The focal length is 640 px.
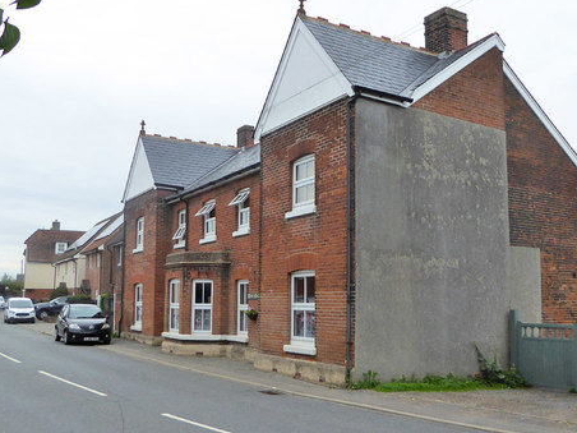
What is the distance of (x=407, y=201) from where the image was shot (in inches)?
607

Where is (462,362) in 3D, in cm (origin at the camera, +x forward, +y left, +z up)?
(1573, -429, -358)

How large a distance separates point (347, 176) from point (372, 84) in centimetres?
239

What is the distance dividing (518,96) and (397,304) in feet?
26.0

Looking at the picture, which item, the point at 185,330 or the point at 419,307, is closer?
the point at 419,307

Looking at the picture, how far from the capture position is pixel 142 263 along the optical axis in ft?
92.1

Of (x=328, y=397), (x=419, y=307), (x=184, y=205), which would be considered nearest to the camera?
(x=328, y=397)

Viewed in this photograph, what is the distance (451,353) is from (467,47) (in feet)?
26.6

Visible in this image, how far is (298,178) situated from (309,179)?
74 cm

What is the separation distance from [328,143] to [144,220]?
49.0 feet

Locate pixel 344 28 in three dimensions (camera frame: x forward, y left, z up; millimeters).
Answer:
(17671, -1547, 5237)

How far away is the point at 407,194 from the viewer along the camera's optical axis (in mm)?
15437

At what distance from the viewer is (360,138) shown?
1484 cm

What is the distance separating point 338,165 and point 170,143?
15966mm

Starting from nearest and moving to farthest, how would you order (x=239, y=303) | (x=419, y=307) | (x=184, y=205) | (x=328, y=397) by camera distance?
(x=328, y=397), (x=419, y=307), (x=239, y=303), (x=184, y=205)

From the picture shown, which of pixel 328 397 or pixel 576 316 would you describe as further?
pixel 576 316

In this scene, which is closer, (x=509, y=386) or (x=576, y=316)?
(x=509, y=386)

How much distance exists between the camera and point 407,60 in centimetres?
1761

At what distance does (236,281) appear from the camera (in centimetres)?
2215

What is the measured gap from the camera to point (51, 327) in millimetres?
39200

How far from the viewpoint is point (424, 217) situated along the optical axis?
1560 centimetres

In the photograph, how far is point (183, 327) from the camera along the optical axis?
2281 centimetres

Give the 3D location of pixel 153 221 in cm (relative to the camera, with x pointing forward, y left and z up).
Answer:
(2725, 579, -22)
